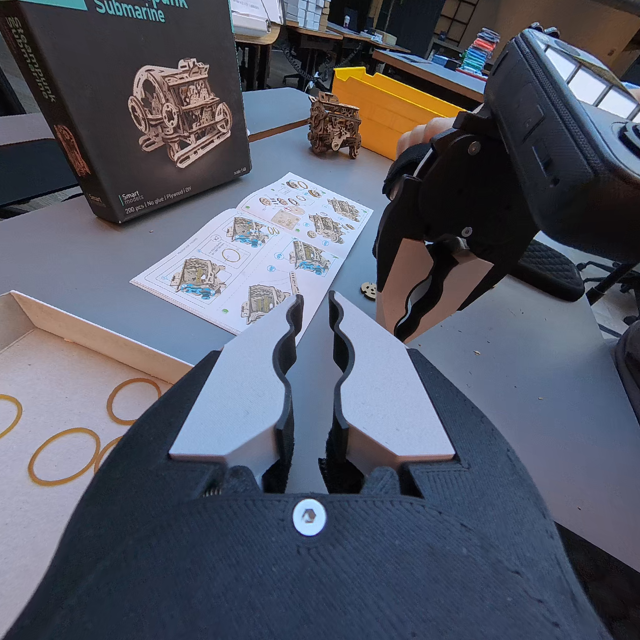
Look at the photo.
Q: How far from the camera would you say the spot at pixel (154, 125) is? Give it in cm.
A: 24.9 centimetres
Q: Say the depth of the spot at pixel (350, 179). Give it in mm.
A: 480 millimetres
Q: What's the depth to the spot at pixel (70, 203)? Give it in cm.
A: 26.3 centimetres
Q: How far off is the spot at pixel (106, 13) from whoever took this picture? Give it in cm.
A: 19.8 centimetres
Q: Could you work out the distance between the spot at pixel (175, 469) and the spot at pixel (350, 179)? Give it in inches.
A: 19.9 inches
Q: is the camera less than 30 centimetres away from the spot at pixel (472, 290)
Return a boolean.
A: true
